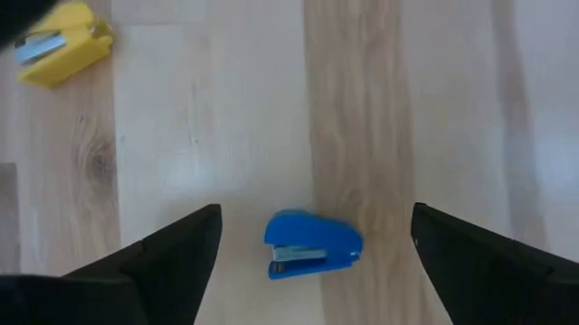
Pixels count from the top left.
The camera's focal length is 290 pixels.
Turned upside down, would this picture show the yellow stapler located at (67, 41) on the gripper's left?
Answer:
no
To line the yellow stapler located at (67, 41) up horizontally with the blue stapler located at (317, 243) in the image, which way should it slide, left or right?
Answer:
right
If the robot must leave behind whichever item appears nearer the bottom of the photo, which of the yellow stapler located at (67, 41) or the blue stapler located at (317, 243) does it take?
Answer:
the yellow stapler
